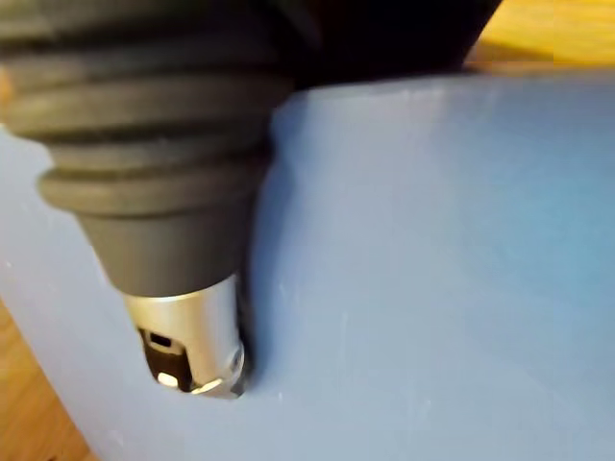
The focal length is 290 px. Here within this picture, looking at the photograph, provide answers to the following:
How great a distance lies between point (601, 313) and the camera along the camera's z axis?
94 millimetres

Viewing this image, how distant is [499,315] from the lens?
110mm

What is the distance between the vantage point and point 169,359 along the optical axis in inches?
3.92

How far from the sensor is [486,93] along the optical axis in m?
0.081

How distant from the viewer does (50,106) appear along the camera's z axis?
5.9cm

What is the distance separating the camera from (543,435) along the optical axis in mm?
124

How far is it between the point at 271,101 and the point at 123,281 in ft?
0.209

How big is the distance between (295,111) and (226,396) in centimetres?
11.1

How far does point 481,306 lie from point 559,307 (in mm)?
24

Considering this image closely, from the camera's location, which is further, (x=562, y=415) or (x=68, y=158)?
(x=562, y=415)

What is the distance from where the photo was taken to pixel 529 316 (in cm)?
10.6

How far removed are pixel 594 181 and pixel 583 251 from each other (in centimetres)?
2.2

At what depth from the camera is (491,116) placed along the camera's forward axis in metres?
0.083

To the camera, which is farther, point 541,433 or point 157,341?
point 541,433

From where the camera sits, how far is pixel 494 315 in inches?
4.35

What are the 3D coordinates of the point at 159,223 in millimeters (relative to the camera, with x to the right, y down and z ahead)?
(-34, -4, 71)

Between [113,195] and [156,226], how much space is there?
11 mm

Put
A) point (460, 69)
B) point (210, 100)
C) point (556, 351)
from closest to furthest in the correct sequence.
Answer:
1. point (210, 100)
2. point (460, 69)
3. point (556, 351)

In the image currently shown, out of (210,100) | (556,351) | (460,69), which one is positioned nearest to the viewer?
(210,100)

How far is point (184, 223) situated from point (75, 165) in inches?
1.05

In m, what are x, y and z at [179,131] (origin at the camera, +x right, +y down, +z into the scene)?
(-0.025, -0.023, 0.061)

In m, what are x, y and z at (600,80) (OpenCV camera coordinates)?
(0.075, -0.040, 0.070)
